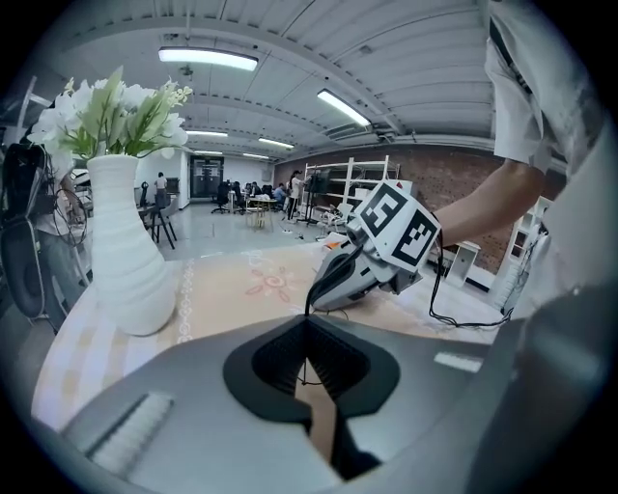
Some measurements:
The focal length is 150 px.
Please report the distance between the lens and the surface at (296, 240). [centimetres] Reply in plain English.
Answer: The estimated depth of the surface at (296, 240) from the camera is 301.3 centimetres.
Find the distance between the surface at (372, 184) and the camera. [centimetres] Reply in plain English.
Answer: The distance from the camera to the surface at (372, 184) is 329.4 centimetres.
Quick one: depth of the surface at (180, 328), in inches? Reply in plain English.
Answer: The z-distance from the camera to the surface at (180, 328) is 5.5 inches.
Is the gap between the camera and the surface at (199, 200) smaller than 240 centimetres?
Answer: no
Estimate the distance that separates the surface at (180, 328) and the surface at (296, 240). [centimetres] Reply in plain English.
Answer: Measured point to point, the surface at (180, 328) and the surface at (296, 240) are 287.8 centimetres apart.
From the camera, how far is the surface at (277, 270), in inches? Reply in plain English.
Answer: From the lens, the surface at (277, 270) is about 12.5 inches away.
